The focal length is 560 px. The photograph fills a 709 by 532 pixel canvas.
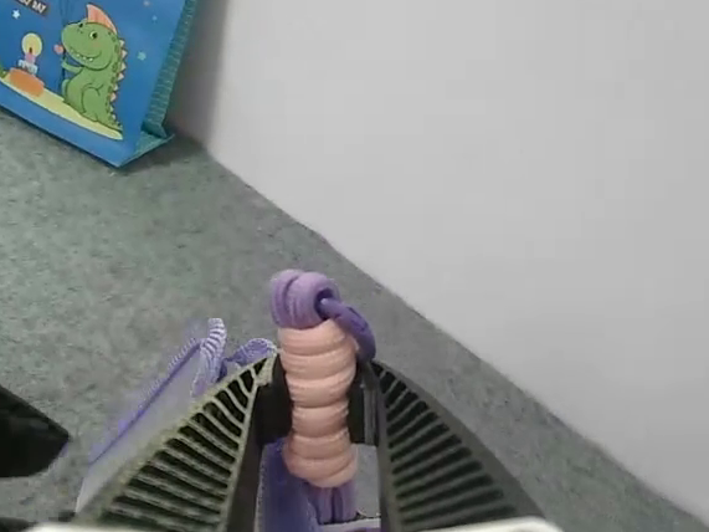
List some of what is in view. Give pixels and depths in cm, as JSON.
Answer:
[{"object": "pink-and-purple zipper charm", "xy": [312, 328], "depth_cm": 12.5}]

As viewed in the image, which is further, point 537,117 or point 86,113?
point 86,113

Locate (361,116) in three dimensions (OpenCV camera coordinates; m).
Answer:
(0.007, -0.135, 0.503)

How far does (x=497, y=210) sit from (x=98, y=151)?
0.378 metres

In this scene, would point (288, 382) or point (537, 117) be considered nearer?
point (288, 382)

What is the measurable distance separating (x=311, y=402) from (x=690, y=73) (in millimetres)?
358

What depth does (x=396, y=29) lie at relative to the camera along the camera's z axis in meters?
0.461

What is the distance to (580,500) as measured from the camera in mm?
428

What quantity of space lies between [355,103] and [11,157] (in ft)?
1.028

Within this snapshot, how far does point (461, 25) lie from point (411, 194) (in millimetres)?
143

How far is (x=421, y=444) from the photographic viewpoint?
0.328 feet

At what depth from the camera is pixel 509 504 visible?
0.273 ft

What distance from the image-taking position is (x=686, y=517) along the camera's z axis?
448 millimetres

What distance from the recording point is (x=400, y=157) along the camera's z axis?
1.624ft

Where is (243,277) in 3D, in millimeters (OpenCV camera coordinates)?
(-96, 10, 488)

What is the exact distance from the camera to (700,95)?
35.9 centimetres

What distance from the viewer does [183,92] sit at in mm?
605

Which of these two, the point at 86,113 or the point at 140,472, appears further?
the point at 86,113
